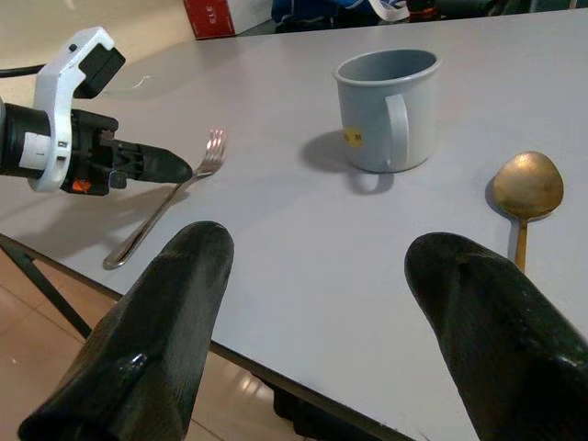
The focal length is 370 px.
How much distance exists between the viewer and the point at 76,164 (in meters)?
0.244

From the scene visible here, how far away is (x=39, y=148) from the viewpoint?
225mm

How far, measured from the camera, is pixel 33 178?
0.238 m

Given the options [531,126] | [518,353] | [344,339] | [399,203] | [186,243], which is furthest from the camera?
[531,126]

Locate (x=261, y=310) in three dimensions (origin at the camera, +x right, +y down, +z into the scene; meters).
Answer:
(-0.020, 0.059, 0.231)

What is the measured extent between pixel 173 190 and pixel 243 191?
0.250 ft

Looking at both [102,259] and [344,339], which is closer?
[344,339]

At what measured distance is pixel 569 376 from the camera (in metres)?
0.054

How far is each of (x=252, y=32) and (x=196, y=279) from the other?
3.225 ft

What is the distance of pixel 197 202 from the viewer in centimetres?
34.0

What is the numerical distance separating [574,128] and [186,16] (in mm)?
943

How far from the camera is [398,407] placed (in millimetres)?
170

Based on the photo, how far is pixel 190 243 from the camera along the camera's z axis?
0.280 ft

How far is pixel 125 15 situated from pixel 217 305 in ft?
3.180

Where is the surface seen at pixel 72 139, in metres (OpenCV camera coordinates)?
(-0.143, -0.049, 0.240)

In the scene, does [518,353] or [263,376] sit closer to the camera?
[518,353]

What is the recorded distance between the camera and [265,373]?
0.671 feet

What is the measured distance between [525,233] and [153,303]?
235 millimetres

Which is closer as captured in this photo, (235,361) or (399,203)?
(235,361)

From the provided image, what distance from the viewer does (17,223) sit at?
0.377 meters

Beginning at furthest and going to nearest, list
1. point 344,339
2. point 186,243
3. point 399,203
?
point 399,203 → point 344,339 → point 186,243

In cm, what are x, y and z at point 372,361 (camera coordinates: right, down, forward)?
(4.0, 7.4, 19.0)

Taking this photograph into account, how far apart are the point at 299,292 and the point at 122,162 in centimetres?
15.7
